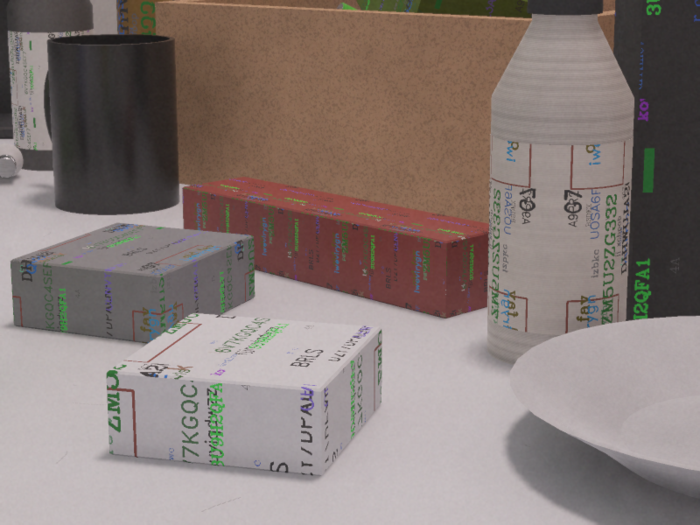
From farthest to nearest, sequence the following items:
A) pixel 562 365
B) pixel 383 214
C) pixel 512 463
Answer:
pixel 383 214
pixel 562 365
pixel 512 463

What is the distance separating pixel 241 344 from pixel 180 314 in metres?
0.12

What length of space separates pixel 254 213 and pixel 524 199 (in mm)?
208

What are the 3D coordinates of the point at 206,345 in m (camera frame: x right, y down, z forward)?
(-0.051, 0.029, 0.538)

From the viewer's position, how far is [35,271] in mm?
663

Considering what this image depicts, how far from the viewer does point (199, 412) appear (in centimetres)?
50.3

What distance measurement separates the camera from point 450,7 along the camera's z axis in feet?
3.09

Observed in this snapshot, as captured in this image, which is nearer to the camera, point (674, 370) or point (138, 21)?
point (674, 370)

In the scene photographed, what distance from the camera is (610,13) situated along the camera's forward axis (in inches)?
34.74

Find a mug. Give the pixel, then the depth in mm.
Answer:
(113, 122), 901 mm

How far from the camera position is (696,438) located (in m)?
0.52

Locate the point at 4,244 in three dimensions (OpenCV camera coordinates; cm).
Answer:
(-19.1, -1.0, 83.6)

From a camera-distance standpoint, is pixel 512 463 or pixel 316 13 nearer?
pixel 512 463

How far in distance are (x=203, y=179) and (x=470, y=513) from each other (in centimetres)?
56.7

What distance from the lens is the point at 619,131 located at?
1.946 feet

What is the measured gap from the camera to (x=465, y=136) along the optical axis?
0.87 meters

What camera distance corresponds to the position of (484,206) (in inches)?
34.37

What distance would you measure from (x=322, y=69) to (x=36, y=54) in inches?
9.28
